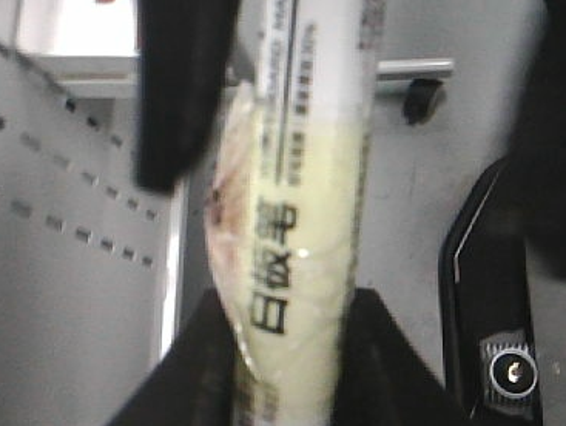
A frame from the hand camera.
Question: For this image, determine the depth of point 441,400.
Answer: 86 millimetres

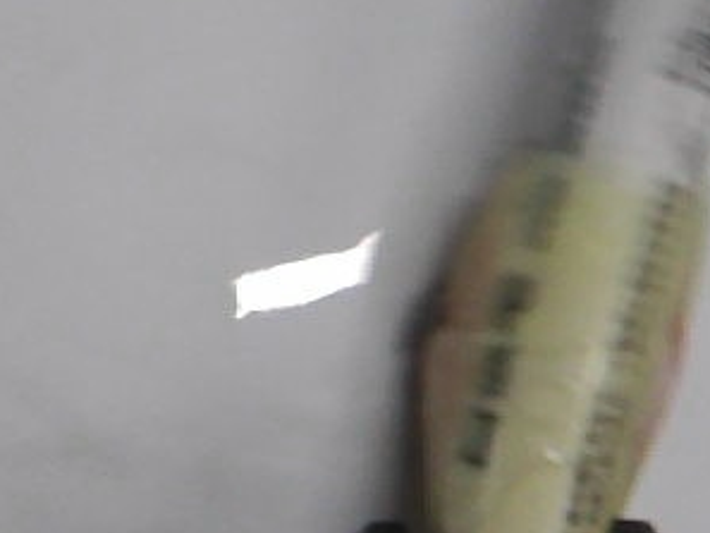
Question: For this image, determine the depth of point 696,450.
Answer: 138 millimetres

